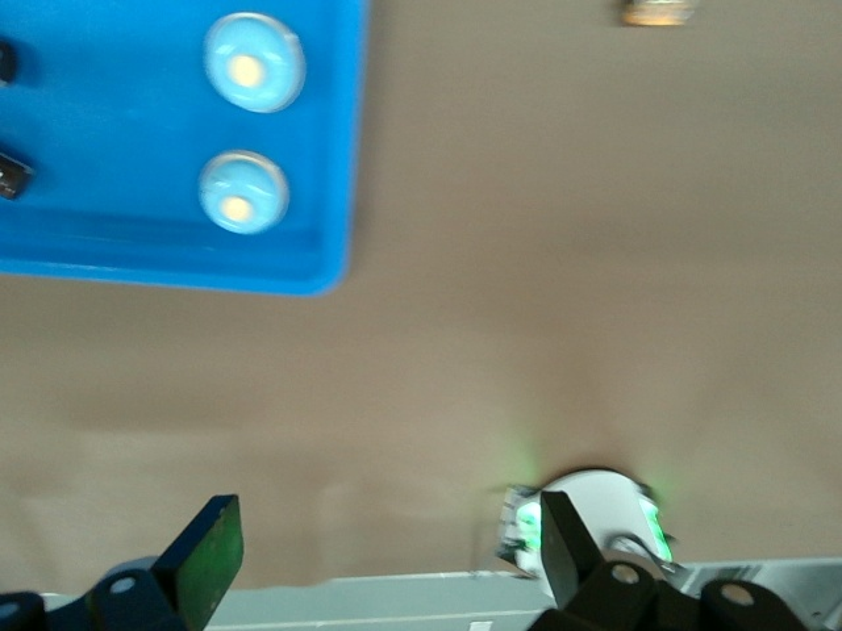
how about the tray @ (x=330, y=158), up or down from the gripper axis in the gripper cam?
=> up
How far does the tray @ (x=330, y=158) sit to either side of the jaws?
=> left: 62 millimeters
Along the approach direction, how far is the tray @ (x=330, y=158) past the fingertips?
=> 266 millimeters
